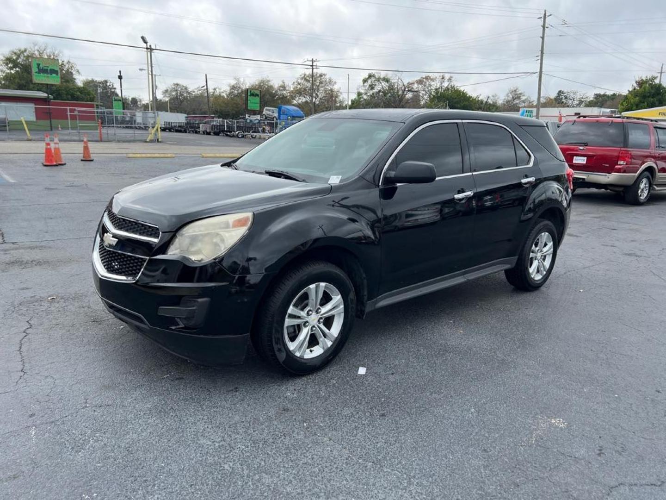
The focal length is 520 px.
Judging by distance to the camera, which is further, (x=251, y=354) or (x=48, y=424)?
(x=251, y=354)

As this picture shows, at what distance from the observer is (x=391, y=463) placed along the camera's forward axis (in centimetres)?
279

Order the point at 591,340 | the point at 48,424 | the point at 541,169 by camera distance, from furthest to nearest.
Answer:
the point at 541,169 → the point at 591,340 → the point at 48,424

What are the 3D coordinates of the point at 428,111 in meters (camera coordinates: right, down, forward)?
(0.82, -1.19, 4.50)

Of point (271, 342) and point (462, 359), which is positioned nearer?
point (271, 342)

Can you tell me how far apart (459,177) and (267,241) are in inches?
82.1

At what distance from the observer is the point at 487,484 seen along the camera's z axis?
2.66 metres

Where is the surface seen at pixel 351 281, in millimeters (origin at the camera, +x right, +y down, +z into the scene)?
(138, 230, 3854)

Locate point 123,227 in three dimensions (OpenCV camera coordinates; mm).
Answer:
(-1394, -149, 3475)

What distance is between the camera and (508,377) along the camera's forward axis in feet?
12.4

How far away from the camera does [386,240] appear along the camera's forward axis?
155 inches

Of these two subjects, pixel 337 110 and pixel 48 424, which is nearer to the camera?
pixel 48 424

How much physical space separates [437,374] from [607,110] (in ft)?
223

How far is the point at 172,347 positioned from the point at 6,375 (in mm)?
1219

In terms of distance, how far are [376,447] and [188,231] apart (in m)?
1.68

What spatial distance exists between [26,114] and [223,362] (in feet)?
162

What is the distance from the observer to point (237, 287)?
316 centimetres

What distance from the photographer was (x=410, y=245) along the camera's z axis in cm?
414

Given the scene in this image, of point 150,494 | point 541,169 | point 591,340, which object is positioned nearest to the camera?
point 150,494

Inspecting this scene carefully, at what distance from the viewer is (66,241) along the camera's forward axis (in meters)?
6.97

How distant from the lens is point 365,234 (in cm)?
377

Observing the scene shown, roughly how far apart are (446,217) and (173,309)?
2362 millimetres

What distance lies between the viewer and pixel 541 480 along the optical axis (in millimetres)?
2709
